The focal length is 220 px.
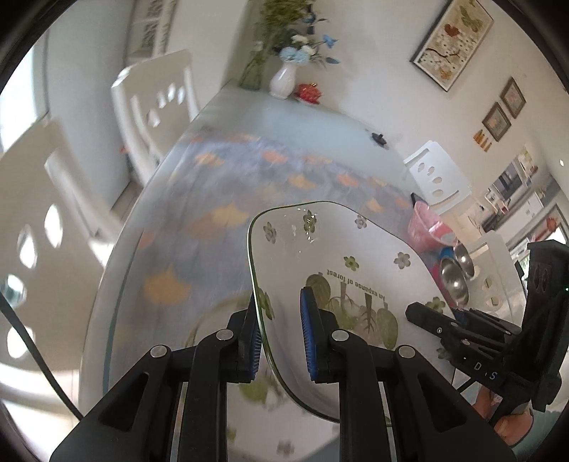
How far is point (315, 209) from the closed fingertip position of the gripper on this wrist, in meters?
0.08

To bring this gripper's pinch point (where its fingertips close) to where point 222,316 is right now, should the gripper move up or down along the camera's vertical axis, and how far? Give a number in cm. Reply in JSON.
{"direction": "down", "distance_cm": 5.6}

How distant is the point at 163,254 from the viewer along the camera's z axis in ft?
0.82

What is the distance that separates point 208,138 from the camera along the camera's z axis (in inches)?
16.71

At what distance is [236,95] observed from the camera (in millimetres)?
629

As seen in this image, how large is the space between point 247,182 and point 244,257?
0.503 feet

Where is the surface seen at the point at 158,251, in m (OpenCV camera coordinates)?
(-0.159, 0.017, 0.250)

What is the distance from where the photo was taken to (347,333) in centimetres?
7.7

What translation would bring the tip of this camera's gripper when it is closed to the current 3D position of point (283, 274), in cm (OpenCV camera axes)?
(0.1, -1.1, 0.9)

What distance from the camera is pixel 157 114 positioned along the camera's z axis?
1.312 ft

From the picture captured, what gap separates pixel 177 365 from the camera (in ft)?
0.21

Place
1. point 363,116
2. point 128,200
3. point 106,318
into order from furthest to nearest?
point 128,200
point 363,116
point 106,318

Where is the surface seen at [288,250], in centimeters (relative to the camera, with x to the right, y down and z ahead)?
(0.4, 0.9, 15.1)

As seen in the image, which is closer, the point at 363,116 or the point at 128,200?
the point at 363,116

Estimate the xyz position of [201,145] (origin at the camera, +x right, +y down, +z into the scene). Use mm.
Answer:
(-165, -189, 402)

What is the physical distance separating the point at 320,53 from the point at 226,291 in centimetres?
90.5

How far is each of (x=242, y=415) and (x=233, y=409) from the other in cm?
1.3

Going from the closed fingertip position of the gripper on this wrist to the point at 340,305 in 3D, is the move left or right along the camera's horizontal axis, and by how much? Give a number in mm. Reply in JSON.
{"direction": "right", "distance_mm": 44}

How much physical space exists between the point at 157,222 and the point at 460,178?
94.0 cm

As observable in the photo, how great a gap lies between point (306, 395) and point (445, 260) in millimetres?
433

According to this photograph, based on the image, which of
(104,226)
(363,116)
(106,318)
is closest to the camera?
(106,318)

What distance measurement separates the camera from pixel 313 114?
72.5 cm

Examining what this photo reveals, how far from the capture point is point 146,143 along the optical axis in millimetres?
377

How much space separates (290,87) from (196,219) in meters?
0.69

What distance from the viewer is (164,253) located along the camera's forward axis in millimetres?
251

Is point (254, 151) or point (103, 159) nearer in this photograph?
point (254, 151)

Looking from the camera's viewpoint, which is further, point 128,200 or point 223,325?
point 128,200
